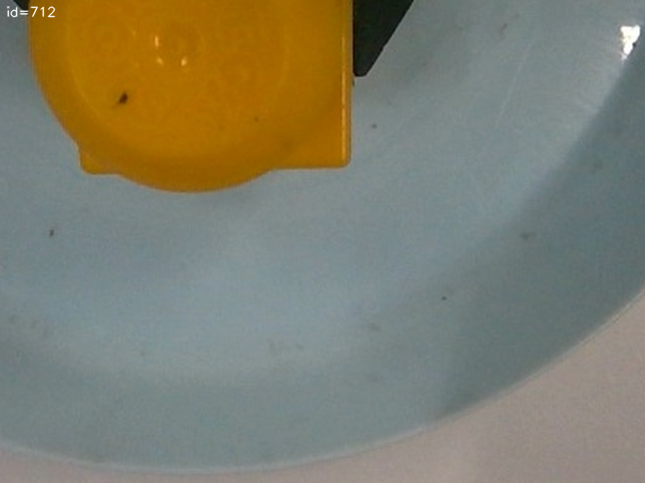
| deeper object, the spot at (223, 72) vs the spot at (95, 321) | the spot at (95, 321) |
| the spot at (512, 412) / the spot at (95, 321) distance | 82 millimetres |
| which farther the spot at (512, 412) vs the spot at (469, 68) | the spot at (512, 412) |
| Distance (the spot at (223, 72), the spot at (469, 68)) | 63 millimetres |
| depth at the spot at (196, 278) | 126 millimetres |
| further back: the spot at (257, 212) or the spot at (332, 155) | the spot at (257, 212) |
